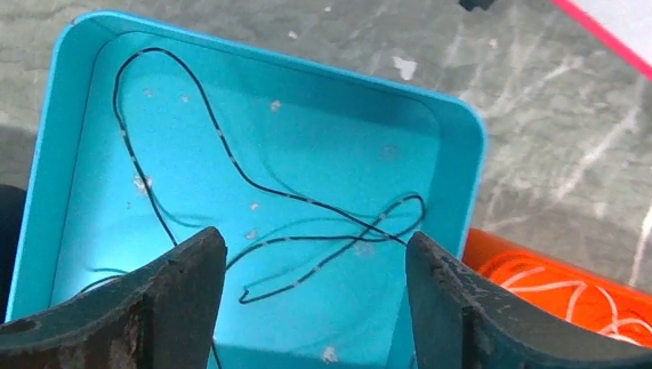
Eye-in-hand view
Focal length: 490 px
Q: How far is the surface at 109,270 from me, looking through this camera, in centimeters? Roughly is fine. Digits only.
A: 25
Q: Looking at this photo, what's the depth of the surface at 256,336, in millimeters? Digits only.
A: 272
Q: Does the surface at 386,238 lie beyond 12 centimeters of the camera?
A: Yes
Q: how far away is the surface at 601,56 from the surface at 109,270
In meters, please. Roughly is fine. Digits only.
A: 0.30
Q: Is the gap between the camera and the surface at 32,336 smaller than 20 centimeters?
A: Yes
